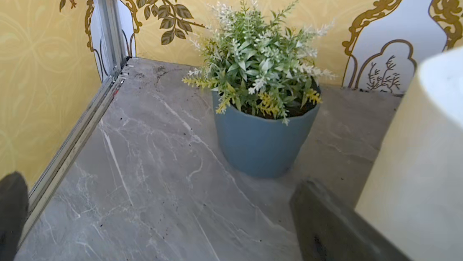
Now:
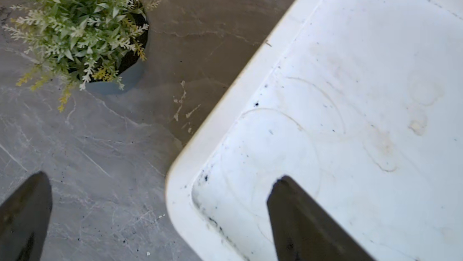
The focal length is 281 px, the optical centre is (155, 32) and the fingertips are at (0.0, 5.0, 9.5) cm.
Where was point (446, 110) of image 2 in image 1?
out of view
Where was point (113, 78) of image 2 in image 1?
[279, 114]
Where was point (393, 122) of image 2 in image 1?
out of view
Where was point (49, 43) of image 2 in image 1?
[226, 49]
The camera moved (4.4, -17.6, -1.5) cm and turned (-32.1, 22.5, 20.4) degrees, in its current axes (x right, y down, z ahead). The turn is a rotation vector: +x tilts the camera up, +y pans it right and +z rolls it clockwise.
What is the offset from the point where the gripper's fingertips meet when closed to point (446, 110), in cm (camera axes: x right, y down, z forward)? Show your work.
Same point in image 1: out of view, so can't triangulate
Estimated depth ≈ 20.1 cm
Right of the camera ≈ 20.9 cm
Down from the camera ≈ 5.3 cm
From the fingertips = (right, down, depth) − fingertips = (20.9, 5.3, 20.1) − (0.0, 5.0, 9.5) = (20.9, 0.3, 10.6) cm
If I closed now, would that point be between the fingertips? no
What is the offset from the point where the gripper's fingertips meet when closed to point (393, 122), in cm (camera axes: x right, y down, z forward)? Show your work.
Same point in image 1: out of view, so can't triangulate
Estimated depth ≈ 19.9 cm
Right of the camera ≈ 16.9 cm
Down from the camera ≈ 6.0 cm
From the fingertips = (right, down, depth) − fingertips = (16.9, 6.0, 19.9) − (0.0, 5.0, 9.5) = (16.9, 1.0, 10.4) cm
If I closed now, would that point be between the fingertips? no
